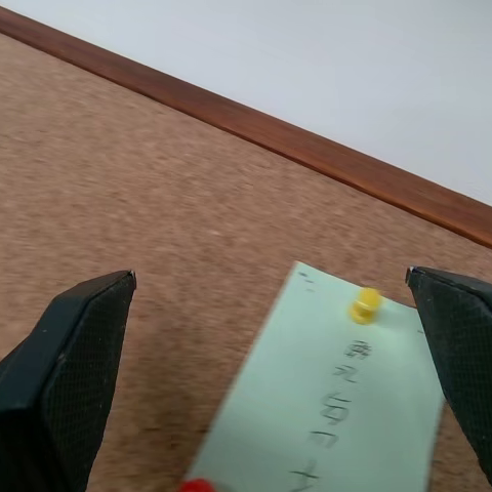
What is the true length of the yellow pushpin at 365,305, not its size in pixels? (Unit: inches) 0.4 inches
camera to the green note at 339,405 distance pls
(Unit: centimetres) 10.3 centimetres
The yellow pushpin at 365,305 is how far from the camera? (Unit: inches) 4.4 inches
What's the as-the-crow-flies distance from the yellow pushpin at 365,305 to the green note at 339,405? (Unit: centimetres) 2.7 centimetres
